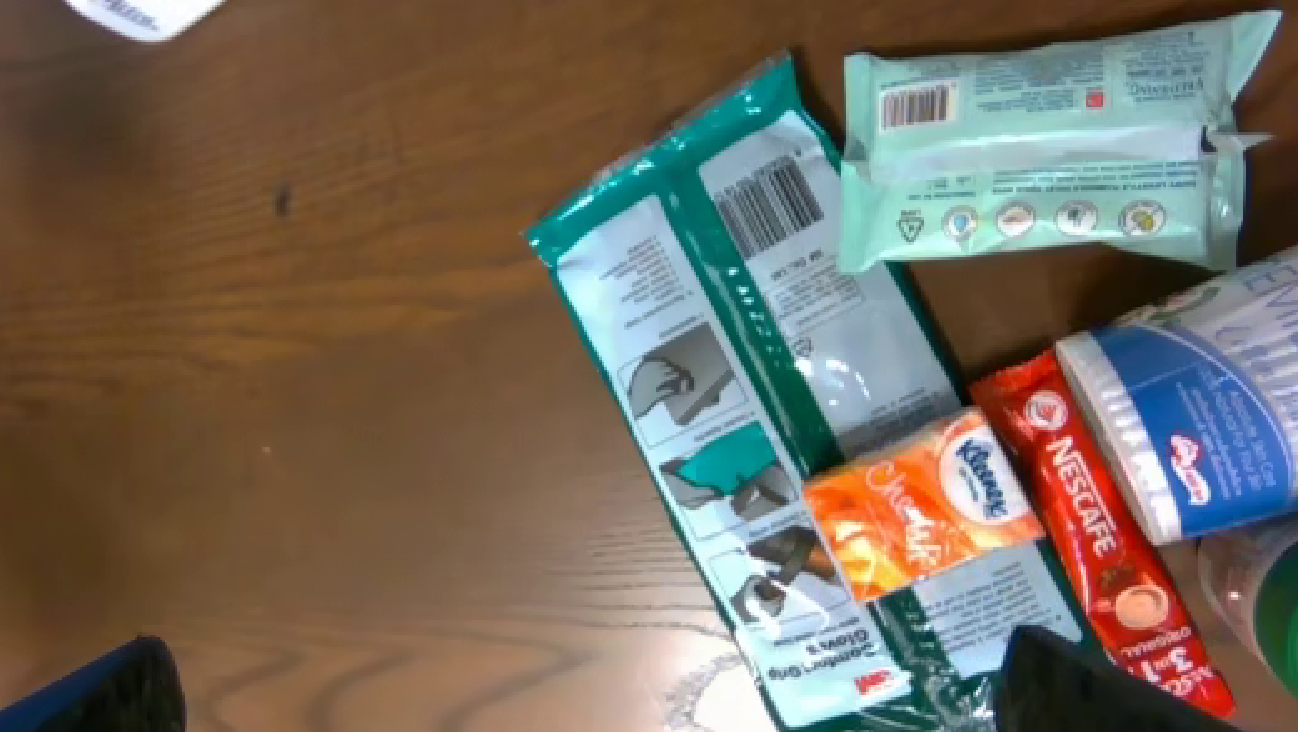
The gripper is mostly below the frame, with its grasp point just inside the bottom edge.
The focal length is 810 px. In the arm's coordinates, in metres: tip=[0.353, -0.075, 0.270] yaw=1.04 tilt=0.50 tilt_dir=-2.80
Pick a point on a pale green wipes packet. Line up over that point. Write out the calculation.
Pale green wipes packet: pixel (1044, 161)
Going straight down, the gripper lands at: (822, 421)
Gap right in the image ≈ 0.075 m
Gap up in the image ≈ 0.098 m
Image right, in the arm's axes = (cos(yaw), sin(yaw)) = (cos(1.04), sin(1.04)) = (0.506, 0.862)
Image up, in the arm's axes = (-sin(yaw), cos(yaw)) = (-0.862, 0.506)
Move = gap right × image right + gap up × image up = 0.075 × (0.506, 0.862) + 0.098 × (-0.862, 0.506) = (-0.047, 0.114) m
Goal = tip + move = (0.353, -0.075) + (-0.047, 0.114) = (0.306, 0.039) m
Distance to move = √((-0.047)² + 0.114²) = 0.123 m
Lined up already (within 0.02 m)? 0.123 ≥ 0.02, so no
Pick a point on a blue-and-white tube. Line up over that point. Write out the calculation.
Blue-and-white tube: pixel (1244, 410)
Going straight down, the gripper lands at: (822, 421)
Gap right in the image ≈ 0.124 m
Gap up in the image ≈ 0.017 m
Image right, in the arm's axes = (cos(yaw), sin(yaw)) = (cos(1.04), sin(1.04)) = (0.506, 0.862)
Image up, in the arm's axes = (-sin(yaw), cos(yaw)) = (-0.862, 0.506)
Move = gap right × image right + gap up × image up = 0.124 × (0.506, 0.862) + 0.017 × (-0.862, 0.506) = (0.048, 0.115) m
Goal = tip + move = (0.353, -0.075) + (0.048, 0.115) = (0.401, 0.040) m
Distance to move = √(0.048² + 0.115²) = 0.125 m
Lined up already (within 0.02 m)? 0.125 ≥ 0.02, so no
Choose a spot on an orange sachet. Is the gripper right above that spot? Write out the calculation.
Orange sachet: pixel (919, 495)
Going straight down, the gripper lands at: (822, 421)
Gap right in the image ≈ 0.040 m
Gap up in the image ≈ -0.022 m
Image right, in the arm's axes = (cos(yaw), sin(yaw)) = (cos(1.04), sin(1.04)) = (0.506, 0.862)
Image up, in the arm's axes = (-sin(yaw), cos(yaw)) = (-0.862, 0.506)
Move = gap right × image right + gap up × image up = 0.040 × (0.506, 0.862) + (-0.022) × (-0.862, 0.506) = (0.039, 0.023) m
Goal = tip + move = (0.353, -0.075) + (0.039, 0.023) = (0.392, -0.052) m
Distance to move = √(0.039² + 0.023²) = 0.045 m
Lined up (within 0.02 m)? 0.045 ≥ 0.02, so no
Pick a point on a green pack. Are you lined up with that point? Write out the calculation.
Green pack: pixel (782, 435)
Going straight down, the gripper lands at: (822, 421)
Gap right in the image ≈ -0.016 m
Gap up in the image ≈ -0.007 m
Image right, in the arm's axes = (cos(yaw), sin(yaw)) = (cos(1.04), sin(1.04)) = (0.506, 0.862)
Image up, in the arm's axes = (-sin(yaw), cos(yaw)) = (-0.862, 0.506)
Move = gap right × image right + gap up × image up = -0.016 × (0.506, 0.862) + (-0.007) × (-0.862, 0.506) = (-0.002, -0.017) m
Goal = tip + move = (0.353, -0.075) + (-0.002, -0.017) = (0.351, -0.092) m
Distance to move = √((-0.002)² + (-0.017)²) = 0.017 m
Lined up (within 0.02 m)? 0.017 < 0.02, so yes
